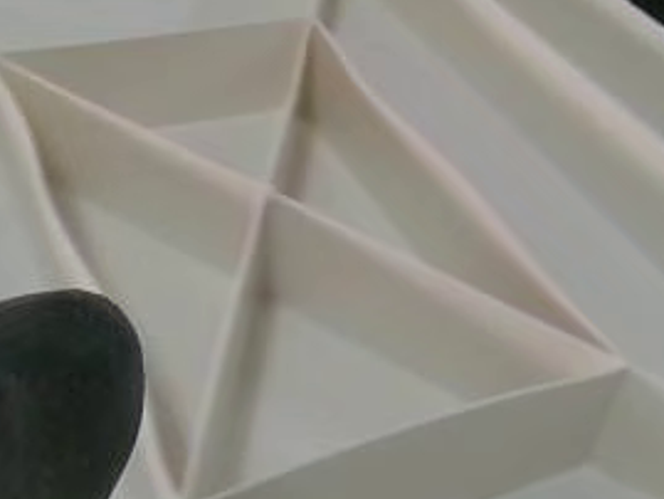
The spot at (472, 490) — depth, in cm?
21.2 cm

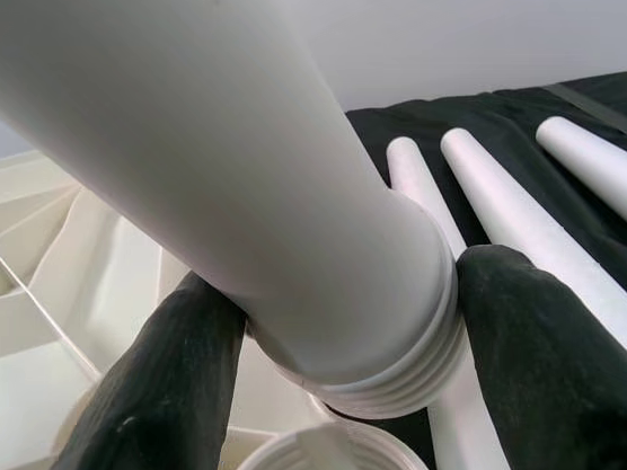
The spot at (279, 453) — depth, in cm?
12.4 cm

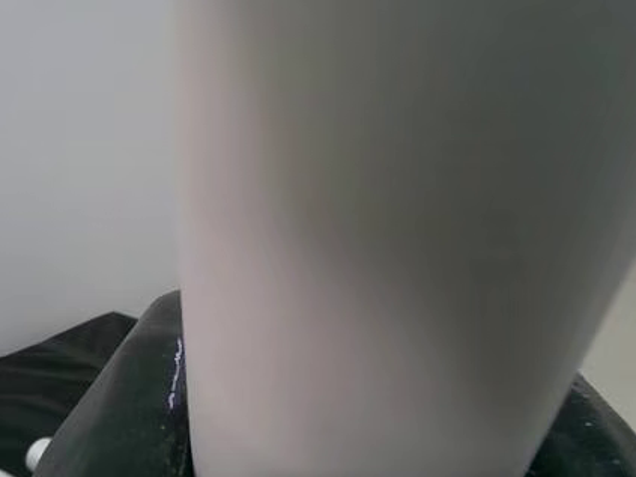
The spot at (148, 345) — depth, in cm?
7.0 cm

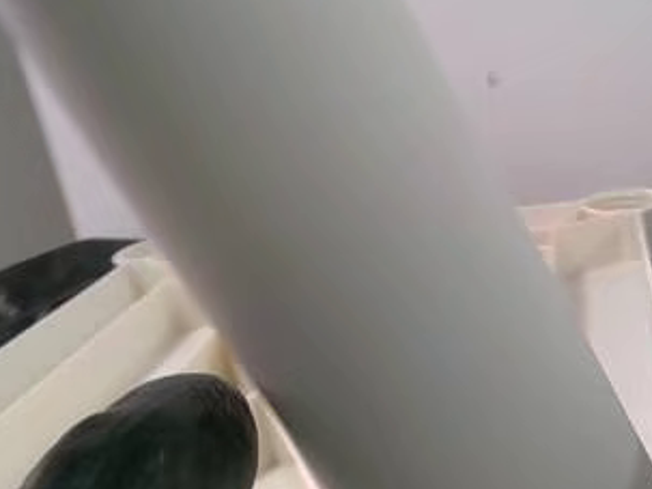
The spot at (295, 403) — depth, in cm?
8.5 cm

